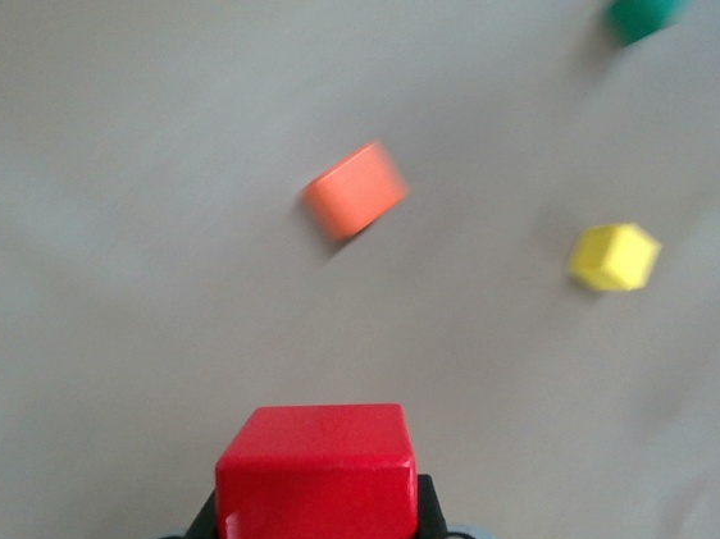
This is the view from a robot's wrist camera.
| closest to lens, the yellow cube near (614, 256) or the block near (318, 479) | the block |
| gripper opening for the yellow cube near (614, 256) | 80 mm |
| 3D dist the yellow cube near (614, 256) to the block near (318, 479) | 441 mm |
